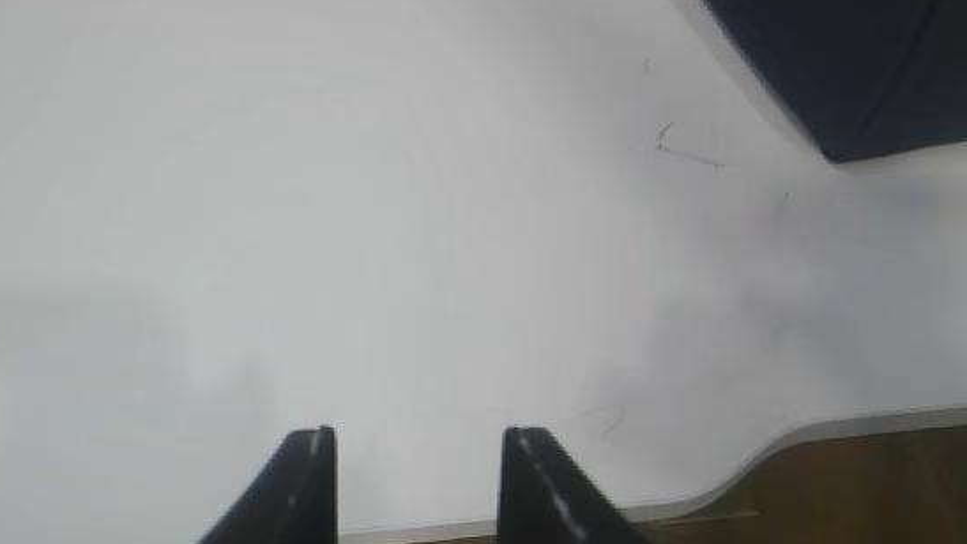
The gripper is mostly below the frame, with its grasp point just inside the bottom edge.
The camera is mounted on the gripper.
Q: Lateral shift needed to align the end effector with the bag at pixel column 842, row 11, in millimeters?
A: Estimate: 156 millimeters right.
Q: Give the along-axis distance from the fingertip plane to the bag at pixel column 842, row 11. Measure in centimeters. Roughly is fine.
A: About 23 centimeters.
